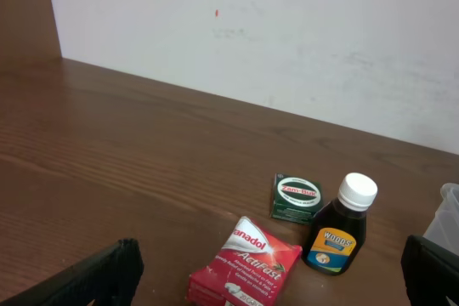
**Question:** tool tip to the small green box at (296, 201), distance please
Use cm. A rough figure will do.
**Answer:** Roughly 24 centimetres

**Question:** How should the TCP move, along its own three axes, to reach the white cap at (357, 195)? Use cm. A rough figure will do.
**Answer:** Right: 8 centimetres, down: 6 centimetres and forward: 12 centimetres

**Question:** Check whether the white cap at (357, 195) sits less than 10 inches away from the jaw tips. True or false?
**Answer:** True

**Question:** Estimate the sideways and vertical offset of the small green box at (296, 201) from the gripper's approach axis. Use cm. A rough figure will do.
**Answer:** Right: 4 centimetres and down: 13 centimetres

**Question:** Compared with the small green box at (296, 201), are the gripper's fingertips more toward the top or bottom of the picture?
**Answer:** Bottom

